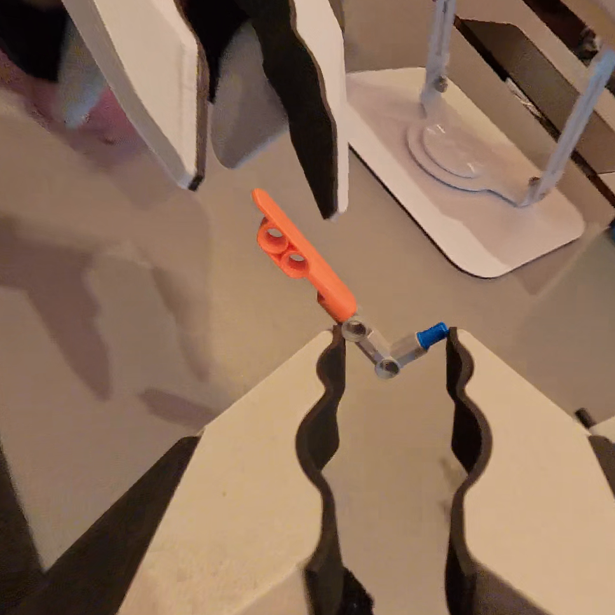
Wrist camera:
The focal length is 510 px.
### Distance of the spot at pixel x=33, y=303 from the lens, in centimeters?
Its depth is about 27.5 cm.

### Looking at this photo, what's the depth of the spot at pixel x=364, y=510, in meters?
I'd say 0.237 m.

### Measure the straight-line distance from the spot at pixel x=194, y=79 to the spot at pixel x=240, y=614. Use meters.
0.104 m

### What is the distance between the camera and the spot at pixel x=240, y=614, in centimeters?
Estimated at 6.1 cm.

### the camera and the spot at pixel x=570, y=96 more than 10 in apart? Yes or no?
yes

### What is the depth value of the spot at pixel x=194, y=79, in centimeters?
About 12.1 cm from the camera.

